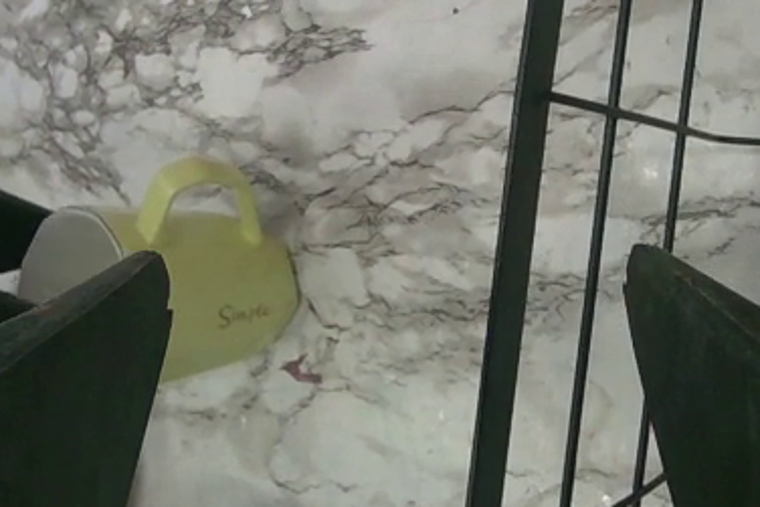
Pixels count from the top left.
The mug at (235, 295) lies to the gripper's left.
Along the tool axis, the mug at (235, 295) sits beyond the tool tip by 0.104m.
